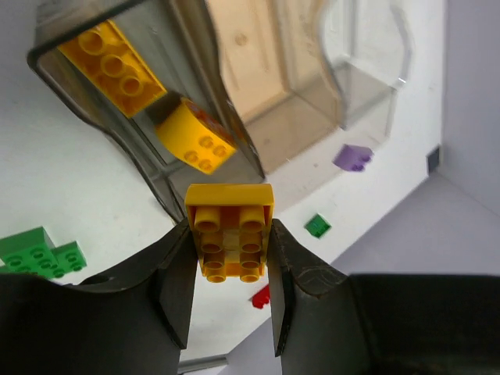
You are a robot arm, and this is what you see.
If the camera were centred on the orange-yellow lego at (230, 216) and should pan to centre the light purple lego at (351, 159), which pan direction would be an error, right or left? left
Pushing the light purple lego at (351, 159) rightward: does that bring it nearer the image centre? no
If this photo were converted to a disparity image with closer points shown lighter, which would be lighter, the light purple lego at (351, 159) or the orange-yellow lego at (230, 216)? the orange-yellow lego
If objects were handed over in order from the top of the image to the bottom, which of the light purple lego at (351, 159) or the orange-yellow lego at (230, 216) would be handed over first? the light purple lego
